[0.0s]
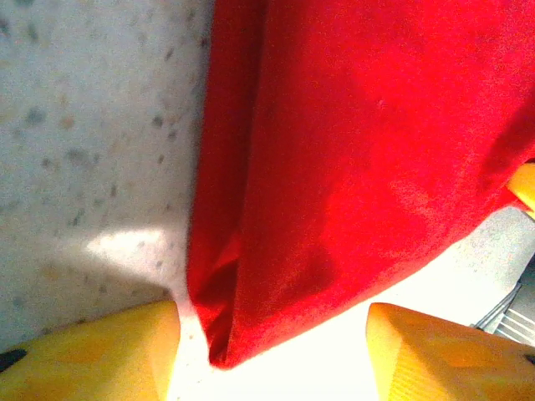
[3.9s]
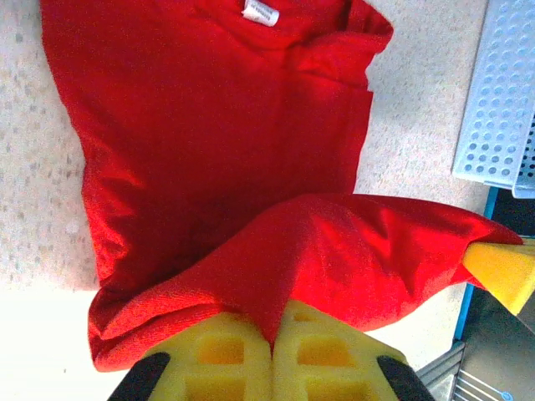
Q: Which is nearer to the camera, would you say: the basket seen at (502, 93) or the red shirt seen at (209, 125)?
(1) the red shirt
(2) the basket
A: 1
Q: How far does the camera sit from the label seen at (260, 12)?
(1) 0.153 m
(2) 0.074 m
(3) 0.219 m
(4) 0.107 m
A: 3
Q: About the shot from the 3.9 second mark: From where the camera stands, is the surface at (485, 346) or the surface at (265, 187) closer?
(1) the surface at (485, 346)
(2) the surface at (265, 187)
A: 2
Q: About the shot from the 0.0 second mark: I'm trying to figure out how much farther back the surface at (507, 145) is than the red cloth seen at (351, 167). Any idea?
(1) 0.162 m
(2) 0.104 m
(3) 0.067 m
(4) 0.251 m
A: 3
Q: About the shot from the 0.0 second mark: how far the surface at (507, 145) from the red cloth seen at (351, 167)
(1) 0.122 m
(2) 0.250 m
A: 1
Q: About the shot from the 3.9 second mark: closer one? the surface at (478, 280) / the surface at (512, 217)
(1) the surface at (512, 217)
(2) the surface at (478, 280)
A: 2
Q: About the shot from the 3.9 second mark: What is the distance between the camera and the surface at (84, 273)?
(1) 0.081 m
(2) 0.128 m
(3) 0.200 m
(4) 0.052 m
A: 3
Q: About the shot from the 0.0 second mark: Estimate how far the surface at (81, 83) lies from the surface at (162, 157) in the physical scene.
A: 0.021 m
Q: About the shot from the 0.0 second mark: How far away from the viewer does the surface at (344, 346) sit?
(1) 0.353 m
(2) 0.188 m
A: 2
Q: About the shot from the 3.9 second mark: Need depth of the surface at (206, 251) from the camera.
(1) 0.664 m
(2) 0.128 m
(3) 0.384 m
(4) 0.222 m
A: 4
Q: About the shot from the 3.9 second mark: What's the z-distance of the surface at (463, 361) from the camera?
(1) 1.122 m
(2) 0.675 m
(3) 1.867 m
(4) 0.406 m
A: 2
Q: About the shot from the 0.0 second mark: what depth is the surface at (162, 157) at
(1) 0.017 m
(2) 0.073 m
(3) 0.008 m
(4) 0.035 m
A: 2
